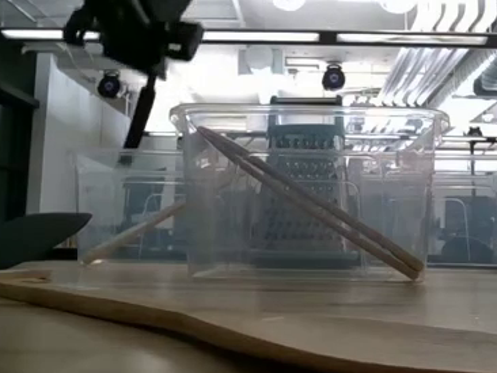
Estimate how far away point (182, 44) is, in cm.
52.8
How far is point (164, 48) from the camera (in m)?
0.536
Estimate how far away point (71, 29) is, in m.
0.561
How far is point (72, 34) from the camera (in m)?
0.564
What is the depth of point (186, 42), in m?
0.531
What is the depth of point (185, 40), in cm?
53.0
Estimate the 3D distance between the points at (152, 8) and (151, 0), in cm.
1.0
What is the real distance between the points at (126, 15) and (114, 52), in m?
0.076
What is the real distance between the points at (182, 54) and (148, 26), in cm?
6.7
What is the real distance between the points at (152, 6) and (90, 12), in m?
0.075
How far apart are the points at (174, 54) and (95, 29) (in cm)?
13.0
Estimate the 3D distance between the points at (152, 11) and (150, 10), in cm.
0.4
